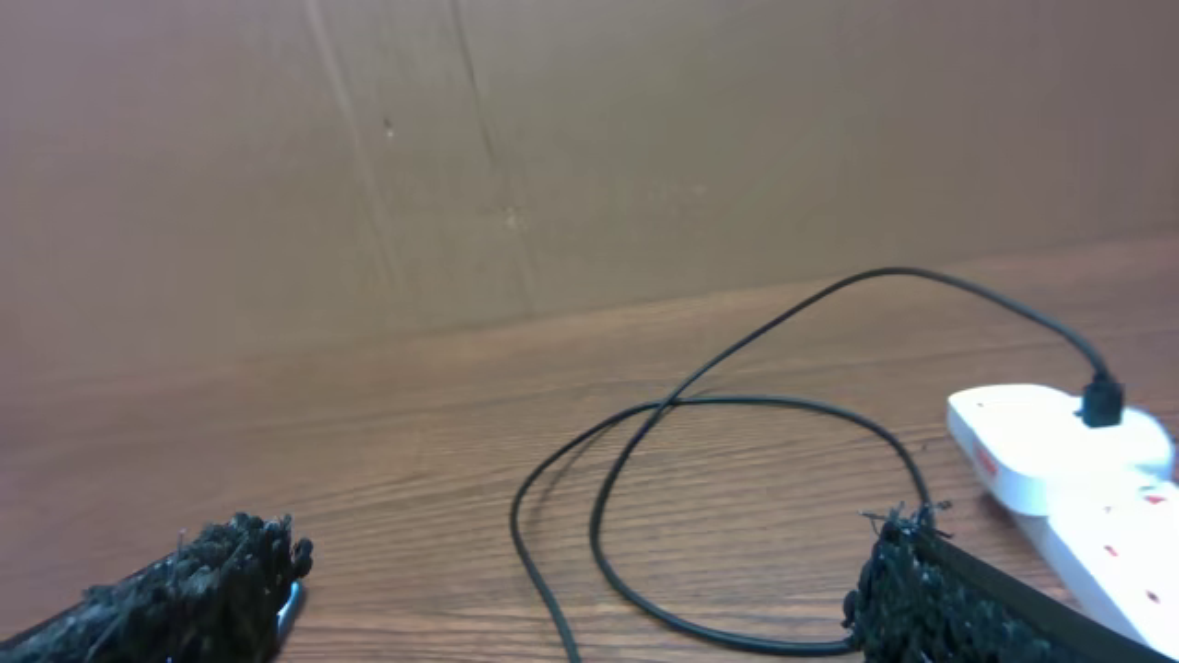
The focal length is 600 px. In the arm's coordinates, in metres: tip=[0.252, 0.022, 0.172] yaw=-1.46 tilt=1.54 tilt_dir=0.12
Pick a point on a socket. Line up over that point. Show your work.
Socket: pixel (1087, 498)
Where the gripper would land: below the image
Gap right in the image ≈ 0.195 m
Gap up in the image ≈ 0.133 m
Image right, in the arm's axes = (cos(yaw), sin(yaw)) = (cos(-1.46), sin(-1.46)) = (0.111, -0.994)
Image up, in the arm's axes = (-sin(yaw), cos(yaw)) = (0.994, 0.111)
Move = gap right · image right + gap up · image up = 0.195 · (0.111, -0.994) + 0.133 · (0.994, 0.111) = (0.154, -0.179) m
Target = tip + move = (0.252, 0.022) + (0.154, -0.179) = (0.406, -0.157) m
Length of the move = √(0.154² + (-0.179)²) = 0.236 m
Lined up already (within 0.02 m)? 0.236 ≥ 0.02, so no
